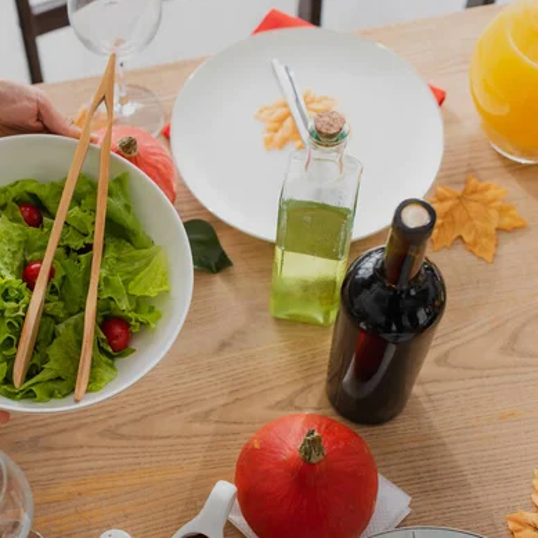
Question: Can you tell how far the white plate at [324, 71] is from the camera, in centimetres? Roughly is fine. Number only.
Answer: 140

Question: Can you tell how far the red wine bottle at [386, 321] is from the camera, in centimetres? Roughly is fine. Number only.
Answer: 106

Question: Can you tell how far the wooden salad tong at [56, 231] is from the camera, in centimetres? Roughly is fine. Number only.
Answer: 113

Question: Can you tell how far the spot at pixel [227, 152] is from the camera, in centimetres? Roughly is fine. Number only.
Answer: 136

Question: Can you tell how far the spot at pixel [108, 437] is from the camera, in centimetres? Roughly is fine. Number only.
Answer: 121

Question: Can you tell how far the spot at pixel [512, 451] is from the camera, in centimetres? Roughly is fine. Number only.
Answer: 118

